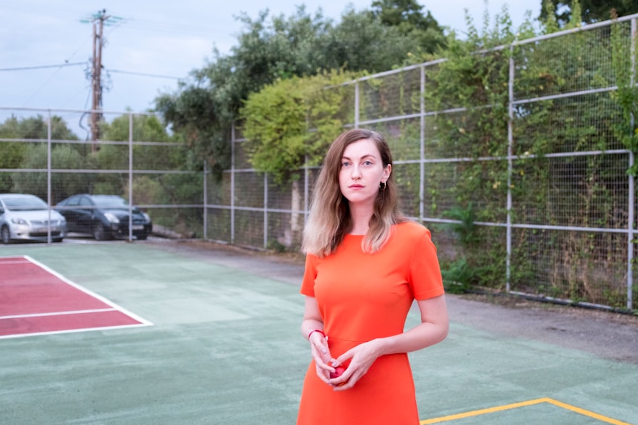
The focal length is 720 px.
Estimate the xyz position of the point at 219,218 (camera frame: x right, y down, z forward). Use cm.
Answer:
(-300, 18, 2183)

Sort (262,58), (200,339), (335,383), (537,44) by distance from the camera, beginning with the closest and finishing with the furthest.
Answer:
(335,383) < (200,339) < (537,44) < (262,58)

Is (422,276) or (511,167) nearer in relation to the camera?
(422,276)

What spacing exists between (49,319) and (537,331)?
6.25 m

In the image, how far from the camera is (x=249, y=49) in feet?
63.7

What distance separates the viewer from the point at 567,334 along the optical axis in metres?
8.50

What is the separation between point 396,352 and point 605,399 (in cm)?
408

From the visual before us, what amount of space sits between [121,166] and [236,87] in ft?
17.2

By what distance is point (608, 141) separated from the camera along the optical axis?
9.54 metres

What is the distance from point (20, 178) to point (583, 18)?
1946cm

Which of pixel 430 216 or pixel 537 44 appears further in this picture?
pixel 430 216

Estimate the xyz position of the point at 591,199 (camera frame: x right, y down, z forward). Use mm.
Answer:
(3769, -184, 9842)

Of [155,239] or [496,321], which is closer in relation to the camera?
[496,321]

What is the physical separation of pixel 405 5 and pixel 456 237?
31.7m

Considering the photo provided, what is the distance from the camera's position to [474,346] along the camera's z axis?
785 cm

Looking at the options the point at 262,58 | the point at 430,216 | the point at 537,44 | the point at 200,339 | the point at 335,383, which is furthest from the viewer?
the point at 262,58

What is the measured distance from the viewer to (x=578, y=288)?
10.1m

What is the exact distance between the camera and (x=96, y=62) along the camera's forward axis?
37.1 m

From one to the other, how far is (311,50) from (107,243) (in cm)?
825

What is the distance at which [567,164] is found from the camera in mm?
10117

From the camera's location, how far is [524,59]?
35.4 feet

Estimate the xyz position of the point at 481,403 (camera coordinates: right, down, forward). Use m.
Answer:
(1.30, 1.52, 5.71)

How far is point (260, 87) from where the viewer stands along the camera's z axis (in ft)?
63.5
